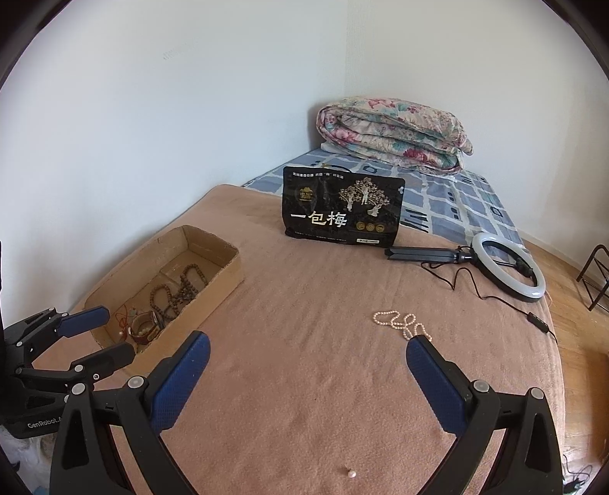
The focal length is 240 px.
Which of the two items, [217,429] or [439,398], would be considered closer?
[439,398]

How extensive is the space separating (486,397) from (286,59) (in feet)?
3.544

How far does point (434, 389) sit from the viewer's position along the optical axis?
0.071 meters

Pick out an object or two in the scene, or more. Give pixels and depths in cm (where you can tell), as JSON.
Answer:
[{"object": "cardboard box", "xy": [223, 274], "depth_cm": 33.5}, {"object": "pearl necklace", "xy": [402, 324]}, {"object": "small pearl pendant", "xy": [350, 474]}]

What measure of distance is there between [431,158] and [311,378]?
41.46 inches

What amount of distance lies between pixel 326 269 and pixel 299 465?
0.322 metres

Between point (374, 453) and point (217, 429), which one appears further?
point (217, 429)

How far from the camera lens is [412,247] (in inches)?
17.38

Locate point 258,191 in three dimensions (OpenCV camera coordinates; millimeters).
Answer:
(-134, -162, 666)

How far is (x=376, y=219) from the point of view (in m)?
0.450

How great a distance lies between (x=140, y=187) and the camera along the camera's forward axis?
0.450 m

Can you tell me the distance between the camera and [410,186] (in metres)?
0.831

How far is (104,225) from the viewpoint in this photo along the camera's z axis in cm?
38.2

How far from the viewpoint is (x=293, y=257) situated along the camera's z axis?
0.453 meters

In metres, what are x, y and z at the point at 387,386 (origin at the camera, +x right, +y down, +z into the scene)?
(0.106, 0.174, 0.250)

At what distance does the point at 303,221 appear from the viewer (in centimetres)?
48.0

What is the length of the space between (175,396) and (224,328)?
0.885ft

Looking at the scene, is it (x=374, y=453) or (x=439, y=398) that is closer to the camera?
(x=439, y=398)
